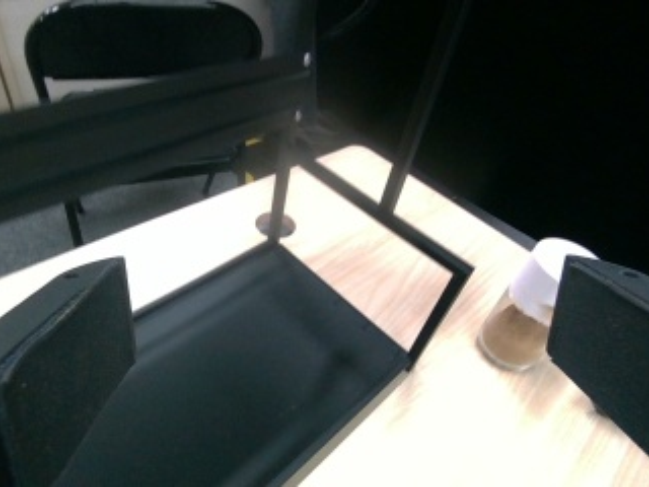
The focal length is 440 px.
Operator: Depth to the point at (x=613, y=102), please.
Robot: 1109 millimeters
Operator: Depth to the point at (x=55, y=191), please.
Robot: 272 millimeters
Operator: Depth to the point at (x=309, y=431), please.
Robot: 335 millimeters
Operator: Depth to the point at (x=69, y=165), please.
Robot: 270 millimeters
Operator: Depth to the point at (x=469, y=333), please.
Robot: 457 millimeters
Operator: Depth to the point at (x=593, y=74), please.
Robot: 1116 millimeters
